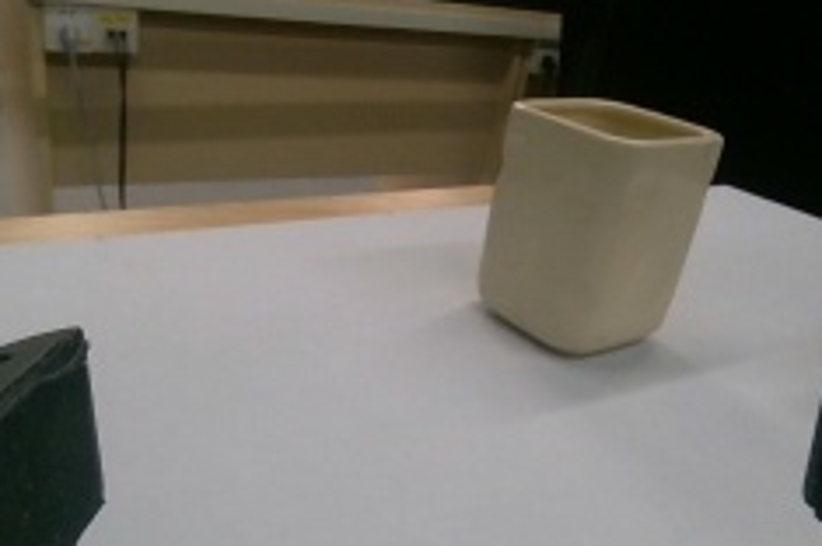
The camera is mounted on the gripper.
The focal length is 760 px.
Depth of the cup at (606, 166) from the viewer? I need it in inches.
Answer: About 12.8 inches.
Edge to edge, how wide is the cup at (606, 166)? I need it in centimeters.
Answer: It's about 9.4 centimeters across.
